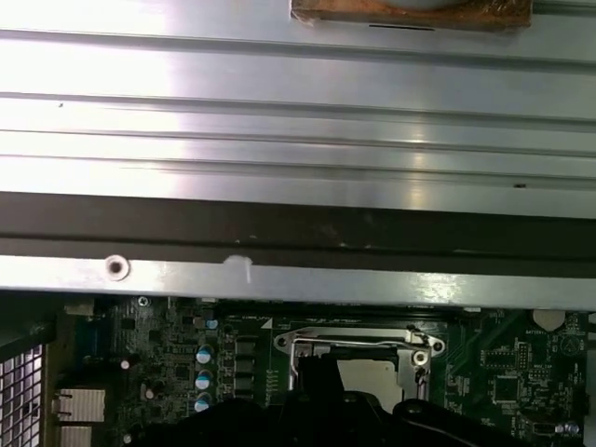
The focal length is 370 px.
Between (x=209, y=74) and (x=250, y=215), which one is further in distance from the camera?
(x=209, y=74)

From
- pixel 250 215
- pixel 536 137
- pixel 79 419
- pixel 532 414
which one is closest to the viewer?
pixel 250 215

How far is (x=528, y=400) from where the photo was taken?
22.6 centimetres

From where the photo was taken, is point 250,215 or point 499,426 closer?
point 250,215

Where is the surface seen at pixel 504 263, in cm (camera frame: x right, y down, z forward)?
(4.0, 0.7, 7.1)

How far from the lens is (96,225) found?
68 millimetres

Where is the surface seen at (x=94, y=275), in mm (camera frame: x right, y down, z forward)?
(-38, 9, 69)

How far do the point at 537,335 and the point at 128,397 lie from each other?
25.0 cm

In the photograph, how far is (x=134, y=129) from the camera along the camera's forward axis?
0.799 feet

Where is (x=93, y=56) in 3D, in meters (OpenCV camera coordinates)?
(-0.132, -0.111, 0.238)

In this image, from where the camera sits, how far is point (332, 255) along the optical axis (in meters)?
0.070

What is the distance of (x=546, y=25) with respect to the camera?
0.248m

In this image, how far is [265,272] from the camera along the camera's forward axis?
7.0 cm

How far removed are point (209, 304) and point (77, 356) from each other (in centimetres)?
7.8

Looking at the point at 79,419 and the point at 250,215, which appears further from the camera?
the point at 79,419

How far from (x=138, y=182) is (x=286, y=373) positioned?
15.6cm

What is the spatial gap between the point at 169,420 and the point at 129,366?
0.137 ft

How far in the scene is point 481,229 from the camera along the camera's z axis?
2.76 inches

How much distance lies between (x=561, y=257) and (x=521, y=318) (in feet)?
0.602

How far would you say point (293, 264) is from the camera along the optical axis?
0.070 m

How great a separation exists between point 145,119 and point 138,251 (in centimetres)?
20.2

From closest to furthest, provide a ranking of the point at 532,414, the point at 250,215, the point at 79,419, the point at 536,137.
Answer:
the point at 250,215
the point at 79,419
the point at 532,414
the point at 536,137

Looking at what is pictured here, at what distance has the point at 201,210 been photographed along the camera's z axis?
6.8 centimetres
